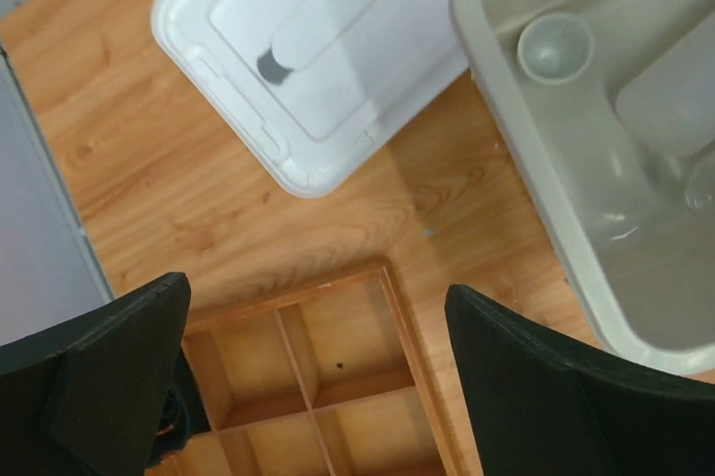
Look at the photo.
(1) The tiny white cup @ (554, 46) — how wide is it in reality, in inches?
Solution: 1.9 in
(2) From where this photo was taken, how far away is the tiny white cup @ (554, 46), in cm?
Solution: 31.4 cm
